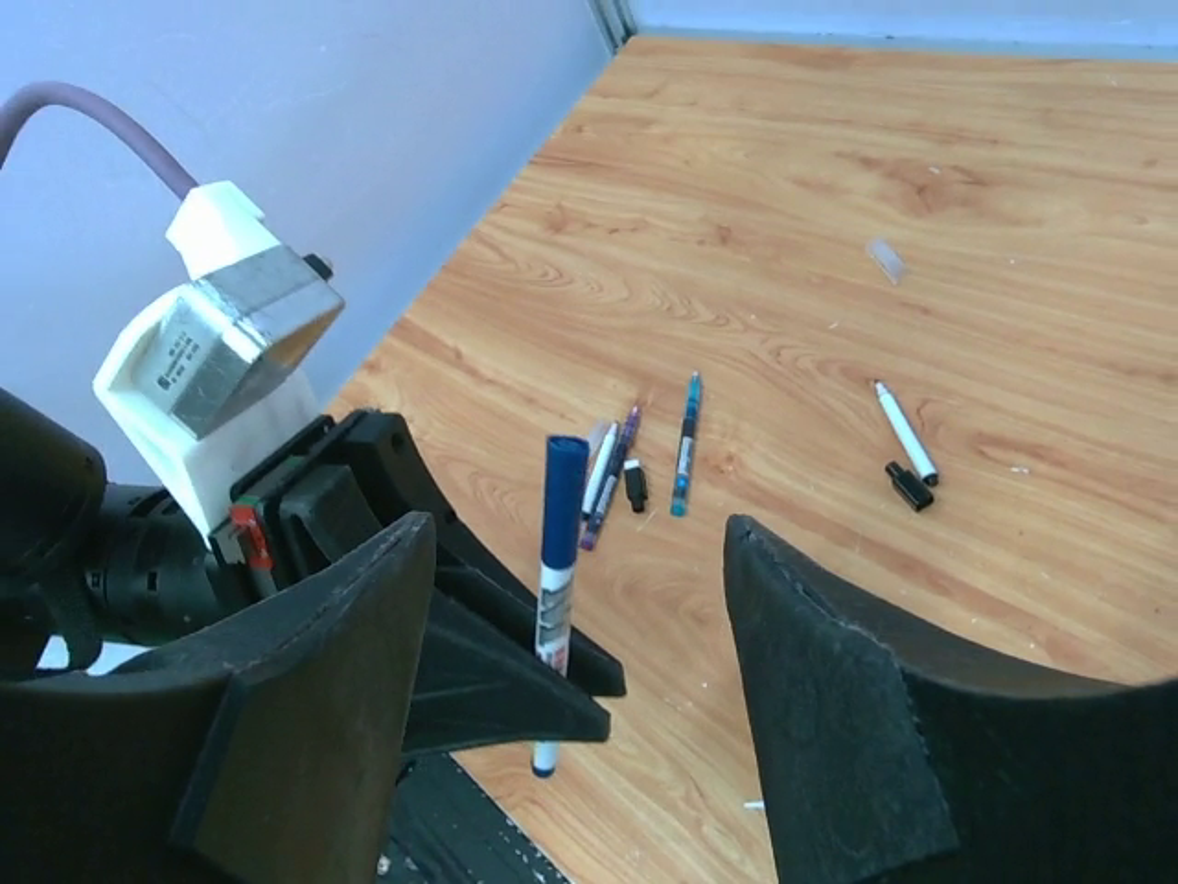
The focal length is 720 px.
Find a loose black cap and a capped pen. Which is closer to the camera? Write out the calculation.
Loose black cap: pixel (910, 487), depth ≈ 44.0 cm
Capped pen: pixel (562, 555), depth ≈ 20.2 cm
Comparison: 20.2 < 44.0
Closer: capped pen
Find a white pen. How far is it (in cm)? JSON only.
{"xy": [904, 428], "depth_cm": 46.3}
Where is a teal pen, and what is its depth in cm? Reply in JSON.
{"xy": [683, 441], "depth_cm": 52.8}
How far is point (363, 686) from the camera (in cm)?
10.2
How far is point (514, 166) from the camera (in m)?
0.860
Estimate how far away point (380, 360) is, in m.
0.738
